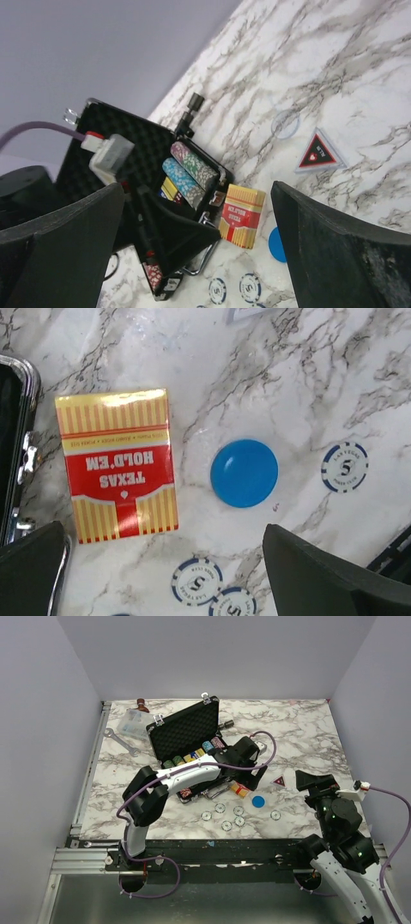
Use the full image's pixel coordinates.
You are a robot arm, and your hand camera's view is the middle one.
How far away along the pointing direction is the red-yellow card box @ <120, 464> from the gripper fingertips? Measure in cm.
Still 6.3 centimetres.
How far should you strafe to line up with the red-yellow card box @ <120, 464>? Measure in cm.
2.8 centimetres left, roughly.
